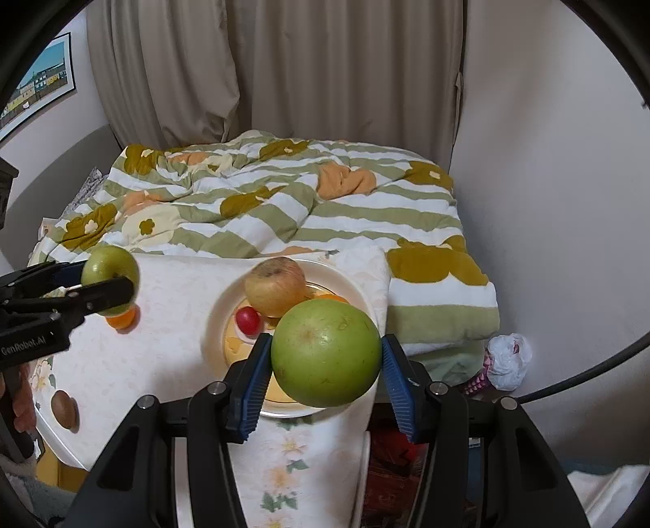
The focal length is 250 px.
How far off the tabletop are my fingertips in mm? Approx. 149 mm
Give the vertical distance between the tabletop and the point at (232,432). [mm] Approx. 199 mm
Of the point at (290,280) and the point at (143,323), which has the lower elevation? The point at (143,323)
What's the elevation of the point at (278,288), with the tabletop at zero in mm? Approx. 64 mm
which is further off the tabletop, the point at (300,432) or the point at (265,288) The point at (265,288)
